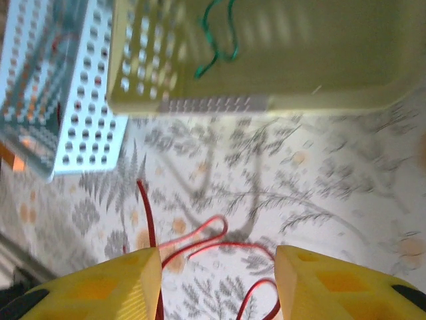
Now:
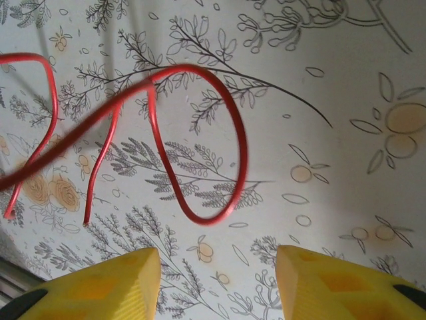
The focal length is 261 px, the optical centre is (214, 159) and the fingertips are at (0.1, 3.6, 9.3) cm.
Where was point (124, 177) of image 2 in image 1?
[226, 253]
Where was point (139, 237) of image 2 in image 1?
[226, 300]
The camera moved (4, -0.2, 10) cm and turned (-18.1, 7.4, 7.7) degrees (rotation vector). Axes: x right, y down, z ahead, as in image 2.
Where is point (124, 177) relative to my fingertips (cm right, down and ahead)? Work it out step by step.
Match in image 1: (226, 253)
Lens distortion: small
Without the rotation = (226, 253) rotated by (18.1, -7.4, -7.7) degrees = (199, 167)
Disparity in x = 199 − 124 = 75 px
Pixels from centre = 199 − 214 = -15 px
Depth = (focal length × move right − pixels from centre × move ahead) ÷ disparity = (261 × 4 − (-15) × 10) ÷ 75 = (1044 − (-150)) ÷ 75 = 1194 ÷ 75 = 15.9 cm
Right of the camera = (x − centre x) × depth ÷ focal length = (124 − 214) × 15.9 ÷ 261 = -5.5 cm
Down from the camera = (y − centre y) × depth ÷ focal length = (177 − 159) × 15.9 ÷ 261 = 1.1 cm
Offset = (right, down, depth) − fingertips = (-5.5, 1.1, 15.9) − (0.1, 3.6, 9.3) = (-5.6, -2.5, 6.6) cm
Would the fingertips close on that exact spot? no
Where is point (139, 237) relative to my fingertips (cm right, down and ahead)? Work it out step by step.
Match in image 1: (226, 300)
Lens distortion: small
Without the rotation = (226, 300) rotated by (18.1, -7.4, -7.7) degrees = (204, 206)
Disparity in x = 204 − 139 = 65 px
Pixels from centre = 204 − 214 = -10 px
Depth = (focal length × move right − pixels from centre × move ahead) ÷ disparity = (261 × 4 − (-10) × 10) ÷ 65 = (1044 − (-100)) ÷ 65 = 1144 ÷ 65 = 17.6 cm
Right of the camera = (x − centre x) × depth ÷ focal length = (139 − 214) × 17.6 ÷ 261 = -5.1 cm
Down from the camera = (y − centre y) × depth ÷ focal length = (237 − 159) × 17.6 ÷ 261 = 5.3 cm
Offset = (right, down, depth) − fingertips = (-5.1, 5.3, 17.6) − (0.1, 3.6, 9.3) = (-5.2, 1.7, 8.3) cm
Would the fingertips close on that exact spot? no
